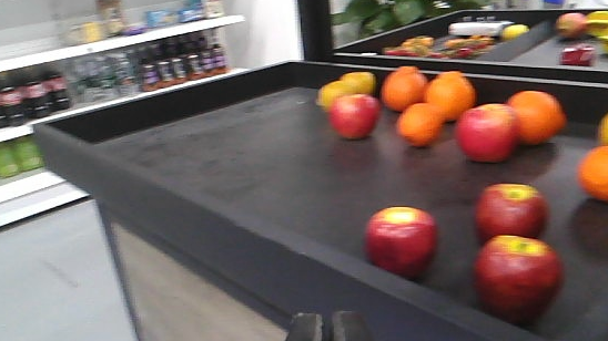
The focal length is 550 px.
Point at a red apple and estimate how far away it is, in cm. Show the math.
Location: (399, 239)
Endpoints: (366, 228), (435, 251)
Size in the image = sqrt((435 - 366)^2 + (251 - 228)^2) = 73 px
Real size ≈ 7.8 cm
Depth = focal length * real size / size in the image = 550 * 7.8 / 73 = 58.8 cm
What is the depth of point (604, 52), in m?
1.46
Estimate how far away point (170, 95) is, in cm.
133.5
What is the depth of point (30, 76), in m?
2.76
